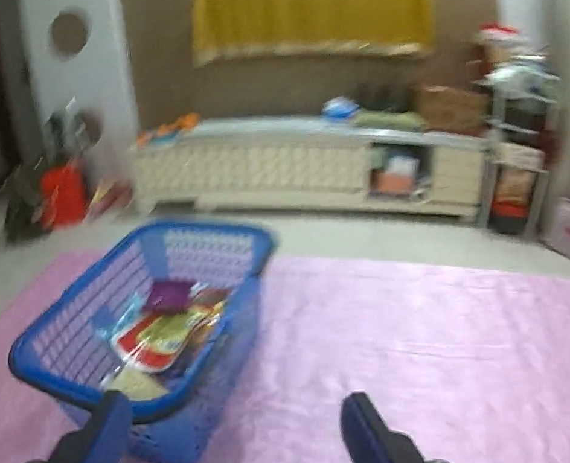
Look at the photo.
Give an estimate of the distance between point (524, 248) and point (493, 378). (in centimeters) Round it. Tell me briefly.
About 141 centimetres.

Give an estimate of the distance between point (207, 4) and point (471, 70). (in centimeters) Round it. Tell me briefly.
About 133 centimetres.

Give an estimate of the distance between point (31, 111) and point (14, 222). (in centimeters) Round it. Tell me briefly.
About 170 centimetres.

